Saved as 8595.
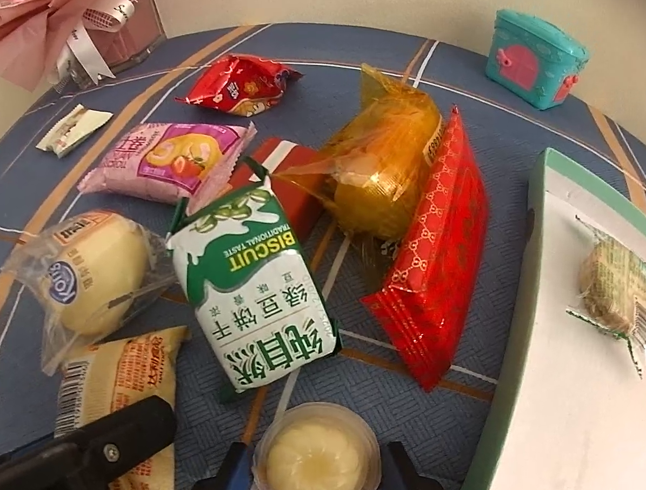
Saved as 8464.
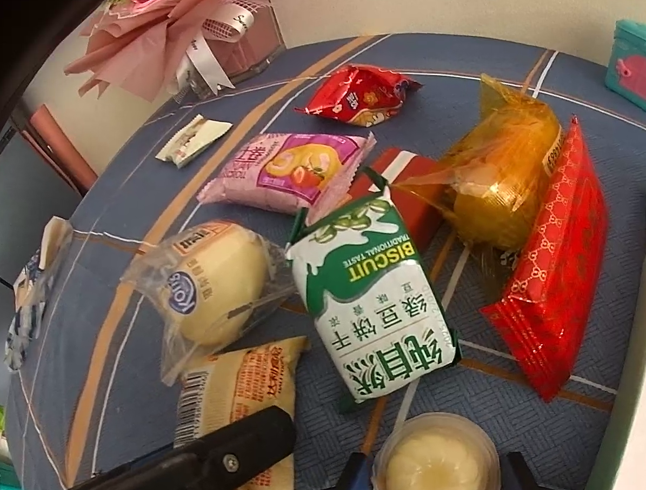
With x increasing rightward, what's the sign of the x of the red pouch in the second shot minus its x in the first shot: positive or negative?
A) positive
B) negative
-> A
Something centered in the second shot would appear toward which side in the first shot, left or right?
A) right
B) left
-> B
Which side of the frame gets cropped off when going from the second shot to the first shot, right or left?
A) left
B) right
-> A
